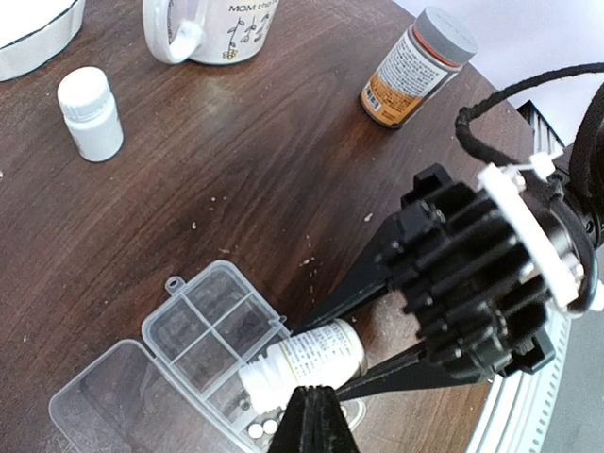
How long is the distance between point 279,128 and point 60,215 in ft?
0.548

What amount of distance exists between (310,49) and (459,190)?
0.904 ft

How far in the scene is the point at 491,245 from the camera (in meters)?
0.051

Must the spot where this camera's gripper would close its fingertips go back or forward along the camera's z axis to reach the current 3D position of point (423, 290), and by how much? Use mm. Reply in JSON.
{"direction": "back", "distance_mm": 41}

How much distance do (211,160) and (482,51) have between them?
1.571ft

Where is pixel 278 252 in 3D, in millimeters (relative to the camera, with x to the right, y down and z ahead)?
(-20, 11, 202)

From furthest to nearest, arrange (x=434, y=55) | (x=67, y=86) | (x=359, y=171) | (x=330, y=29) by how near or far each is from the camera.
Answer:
(x=330, y=29) > (x=359, y=171) > (x=434, y=55) > (x=67, y=86)

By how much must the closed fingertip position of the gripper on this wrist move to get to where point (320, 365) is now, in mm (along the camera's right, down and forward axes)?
(3, 5, 40)

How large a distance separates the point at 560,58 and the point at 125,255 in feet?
2.008

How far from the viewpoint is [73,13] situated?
15.9 centimetres

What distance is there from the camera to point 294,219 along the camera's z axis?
213 mm

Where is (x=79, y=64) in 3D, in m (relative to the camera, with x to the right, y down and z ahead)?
(-0.188, -0.139, 0.186)

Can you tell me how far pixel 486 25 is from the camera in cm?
37.8

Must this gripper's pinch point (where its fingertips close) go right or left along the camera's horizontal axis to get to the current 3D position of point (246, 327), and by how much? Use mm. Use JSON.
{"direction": "left", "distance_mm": 39}

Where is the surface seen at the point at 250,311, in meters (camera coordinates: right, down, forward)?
(-0.036, 0.045, 0.182)

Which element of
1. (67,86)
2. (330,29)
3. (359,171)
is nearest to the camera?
(67,86)

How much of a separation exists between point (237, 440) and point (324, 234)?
0.467 feet

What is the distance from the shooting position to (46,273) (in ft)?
0.470

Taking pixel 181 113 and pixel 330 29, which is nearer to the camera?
pixel 181 113

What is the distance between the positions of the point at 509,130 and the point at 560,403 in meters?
0.367

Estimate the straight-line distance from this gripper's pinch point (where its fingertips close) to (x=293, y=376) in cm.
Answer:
3.9

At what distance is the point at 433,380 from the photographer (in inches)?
4.51

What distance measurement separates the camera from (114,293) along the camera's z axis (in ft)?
0.516

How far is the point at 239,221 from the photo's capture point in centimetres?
19.8

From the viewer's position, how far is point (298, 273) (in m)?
0.202

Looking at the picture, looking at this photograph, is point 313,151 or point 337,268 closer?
point 337,268

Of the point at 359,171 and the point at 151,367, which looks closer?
the point at 151,367
